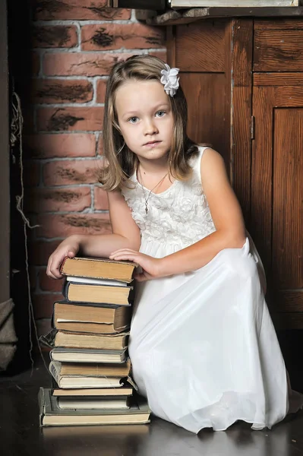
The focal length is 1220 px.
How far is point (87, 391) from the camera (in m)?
2.824
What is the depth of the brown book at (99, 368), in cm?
283.9
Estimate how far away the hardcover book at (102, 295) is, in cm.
282.0
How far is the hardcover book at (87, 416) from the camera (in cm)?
281.1
